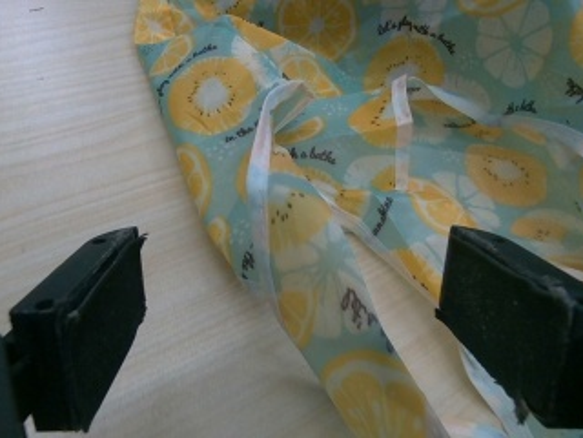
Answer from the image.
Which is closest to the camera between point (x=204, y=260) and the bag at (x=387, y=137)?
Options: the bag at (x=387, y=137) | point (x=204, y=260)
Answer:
point (x=204, y=260)
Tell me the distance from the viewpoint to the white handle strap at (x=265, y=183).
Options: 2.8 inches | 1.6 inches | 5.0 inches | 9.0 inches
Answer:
5.0 inches
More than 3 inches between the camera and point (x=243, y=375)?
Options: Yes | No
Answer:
Yes
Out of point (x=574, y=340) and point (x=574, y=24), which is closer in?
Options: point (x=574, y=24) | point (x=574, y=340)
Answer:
point (x=574, y=340)
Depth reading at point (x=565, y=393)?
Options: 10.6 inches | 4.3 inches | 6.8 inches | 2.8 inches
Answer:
2.8 inches
